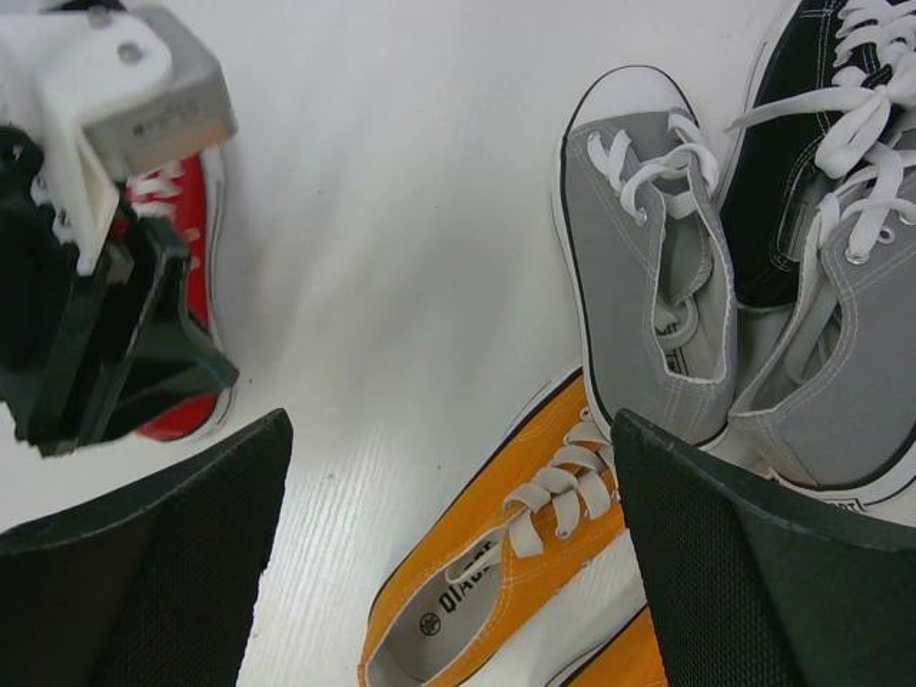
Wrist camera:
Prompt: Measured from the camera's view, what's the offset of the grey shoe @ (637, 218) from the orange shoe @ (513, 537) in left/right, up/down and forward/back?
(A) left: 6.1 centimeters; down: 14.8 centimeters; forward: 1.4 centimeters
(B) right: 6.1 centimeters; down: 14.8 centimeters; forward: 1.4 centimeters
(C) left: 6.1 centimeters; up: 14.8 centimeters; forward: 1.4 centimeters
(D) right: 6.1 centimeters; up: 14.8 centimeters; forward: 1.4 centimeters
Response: D

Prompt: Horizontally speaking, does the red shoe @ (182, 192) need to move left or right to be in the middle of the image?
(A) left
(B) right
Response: B

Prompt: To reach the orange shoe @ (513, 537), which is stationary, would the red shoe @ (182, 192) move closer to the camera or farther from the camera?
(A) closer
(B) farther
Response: A

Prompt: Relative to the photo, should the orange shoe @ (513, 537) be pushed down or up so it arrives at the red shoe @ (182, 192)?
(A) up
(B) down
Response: A

